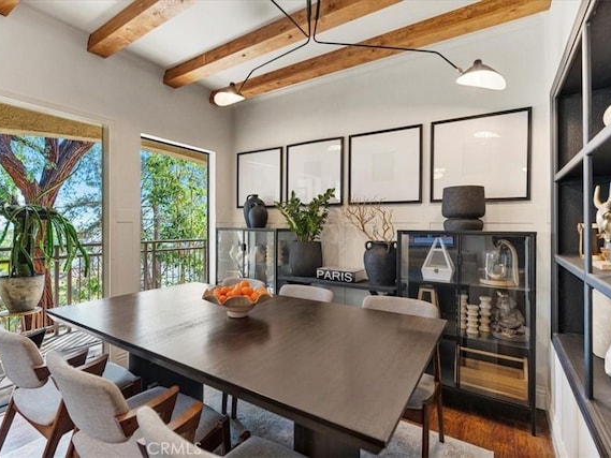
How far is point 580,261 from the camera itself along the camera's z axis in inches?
65.3

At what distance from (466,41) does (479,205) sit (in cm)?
141

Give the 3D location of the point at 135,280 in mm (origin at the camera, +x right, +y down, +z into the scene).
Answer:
(-1616, 491, 3062)

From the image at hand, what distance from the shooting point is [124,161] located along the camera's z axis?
296 centimetres

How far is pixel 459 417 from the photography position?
7.71 ft

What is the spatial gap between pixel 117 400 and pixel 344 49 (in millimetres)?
2926

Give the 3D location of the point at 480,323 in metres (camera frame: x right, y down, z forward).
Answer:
(1.30, 0.70, 2.47)

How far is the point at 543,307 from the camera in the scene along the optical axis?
244 cm

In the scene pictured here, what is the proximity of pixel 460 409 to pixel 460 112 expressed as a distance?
91.6 inches

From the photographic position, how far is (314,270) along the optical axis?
3.20m

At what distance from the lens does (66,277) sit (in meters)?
3.63

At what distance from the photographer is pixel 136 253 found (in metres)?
3.08

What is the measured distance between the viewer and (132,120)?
3023mm

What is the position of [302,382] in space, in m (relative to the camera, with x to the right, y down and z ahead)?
(-0.01, 0.49, 1.04)

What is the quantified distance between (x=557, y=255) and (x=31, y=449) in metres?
3.27

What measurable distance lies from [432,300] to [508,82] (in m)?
1.80

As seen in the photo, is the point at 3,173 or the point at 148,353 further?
the point at 3,173

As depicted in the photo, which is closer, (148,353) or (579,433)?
(148,353)

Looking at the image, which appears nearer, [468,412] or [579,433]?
[579,433]

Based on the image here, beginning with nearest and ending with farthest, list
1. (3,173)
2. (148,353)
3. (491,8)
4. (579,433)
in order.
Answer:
(148,353)
(579,433)
(491,8)
(3,173)

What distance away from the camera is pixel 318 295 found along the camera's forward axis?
2352 millimetres

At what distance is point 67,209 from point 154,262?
108cm

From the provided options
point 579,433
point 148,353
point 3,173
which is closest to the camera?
point 148,353
